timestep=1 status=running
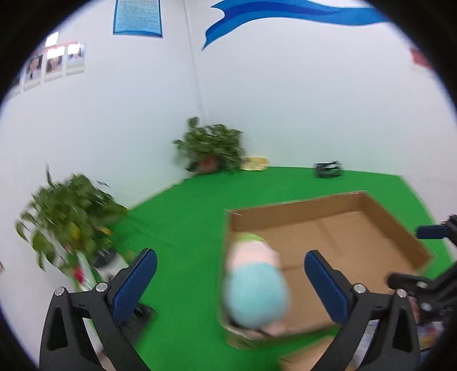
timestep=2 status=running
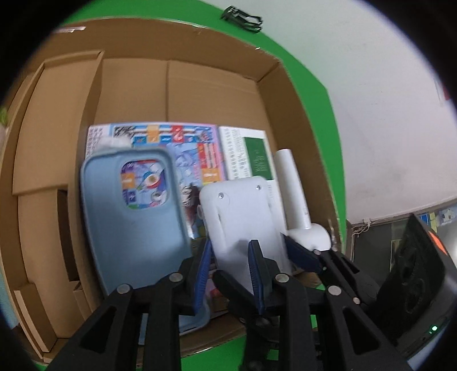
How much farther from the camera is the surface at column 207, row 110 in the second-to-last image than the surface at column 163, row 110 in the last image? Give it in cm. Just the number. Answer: 99.6
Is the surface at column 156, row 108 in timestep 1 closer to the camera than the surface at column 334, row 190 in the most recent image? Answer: Nope
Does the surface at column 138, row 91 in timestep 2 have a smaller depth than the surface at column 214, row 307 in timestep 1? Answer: Yep
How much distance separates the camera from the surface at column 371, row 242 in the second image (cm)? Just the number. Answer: 135.2
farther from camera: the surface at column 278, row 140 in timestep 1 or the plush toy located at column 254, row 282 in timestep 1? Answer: surface at column 278, row 140 in timestep 1
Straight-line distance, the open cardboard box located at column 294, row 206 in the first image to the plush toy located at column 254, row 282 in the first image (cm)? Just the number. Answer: 30.1
